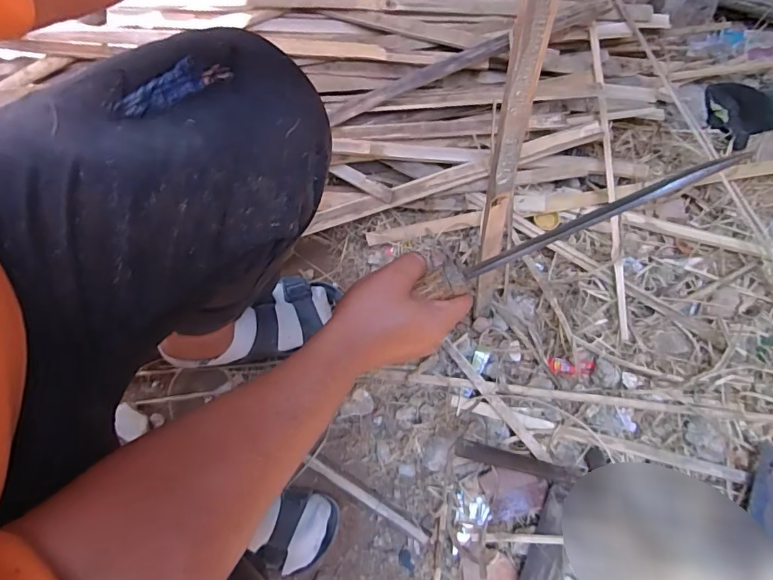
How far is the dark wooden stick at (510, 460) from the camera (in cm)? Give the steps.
Endpoints: (454, 445), (577, 479)
Real size ≈ 15.7 cm
Size in pixels = √((577 - 454)² + (479 - 445)²) = 128 px
Focal length ≈ 460 px
Depth = focal length · real size / size in pixels = 460 · 15.7 / 128 = 56.4 cm
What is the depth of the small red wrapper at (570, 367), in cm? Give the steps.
Endpoints: (547, 365), (594, 369)
Real size ≈ 7.0 cm
Size in pixels = √((594 - 547)² + (369 - 365)²) = 47 px
Depth = focal length · real size / size in pixels = 460 · 7.0 / 47 = 68.5 cm
